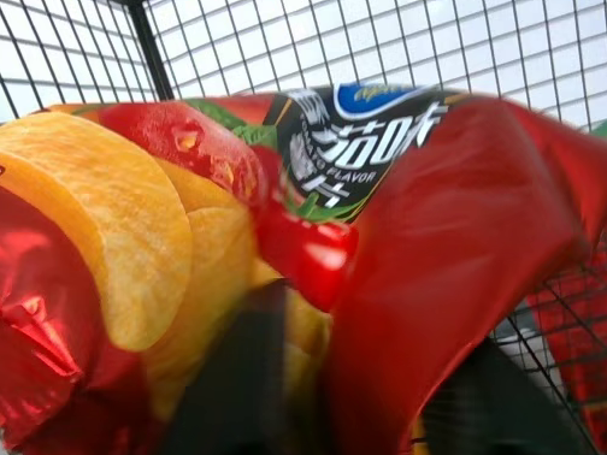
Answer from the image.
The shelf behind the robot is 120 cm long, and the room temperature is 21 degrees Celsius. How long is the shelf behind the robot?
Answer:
The shelf behind the robot is 120 cm long.
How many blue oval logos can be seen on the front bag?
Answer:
Just one
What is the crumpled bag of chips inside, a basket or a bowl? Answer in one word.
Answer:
Basket
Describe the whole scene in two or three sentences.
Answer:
A shiny red bag of tomato-flavored chips fills most of the view, with pictures of yellow chips and tomatoes on it. Dark wire mesh surrounds it, with a pale background behind. Blurry dark shapes, likely the gripper's fingers, reach in from the bottom.
Which of the surface at [387, 120] or the surface at [53, 264] is the shorter distance from the camera? Tell me briefly.
Answer:
Going with the surface at [53, 264].
